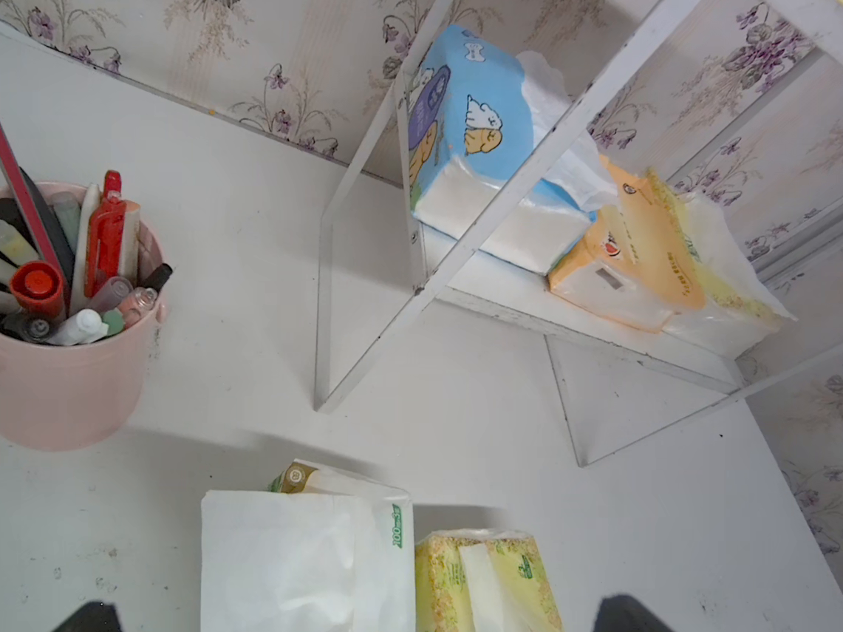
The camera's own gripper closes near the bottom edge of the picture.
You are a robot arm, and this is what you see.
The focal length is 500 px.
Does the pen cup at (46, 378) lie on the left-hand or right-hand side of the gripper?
left
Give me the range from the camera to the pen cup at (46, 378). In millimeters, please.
roughly 230 mm
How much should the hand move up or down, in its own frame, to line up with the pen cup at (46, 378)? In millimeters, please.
down by 31 mm
